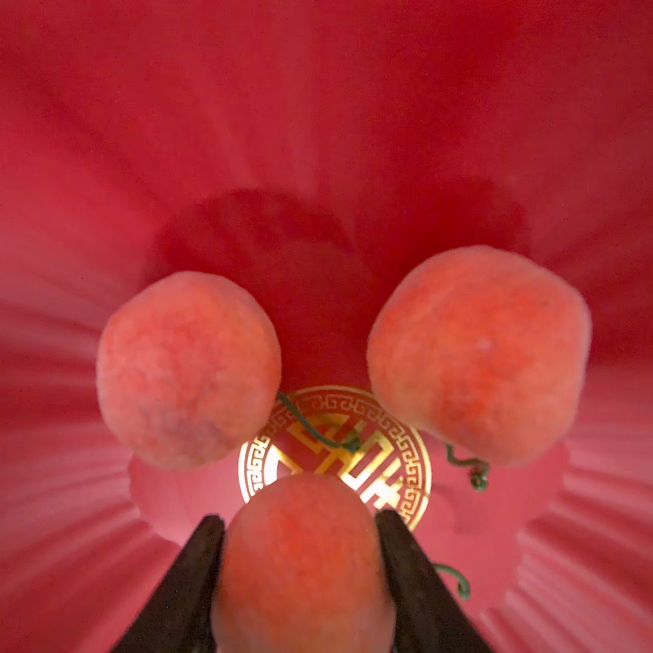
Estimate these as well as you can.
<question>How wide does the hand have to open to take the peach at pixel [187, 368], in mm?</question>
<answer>~40mm</answer>
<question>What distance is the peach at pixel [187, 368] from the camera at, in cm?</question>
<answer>~7.0cm</answer>
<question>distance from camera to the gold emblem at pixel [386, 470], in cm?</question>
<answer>~11.3cm</answer>
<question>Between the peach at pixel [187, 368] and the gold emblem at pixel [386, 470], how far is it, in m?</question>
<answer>~0.073m</answer>
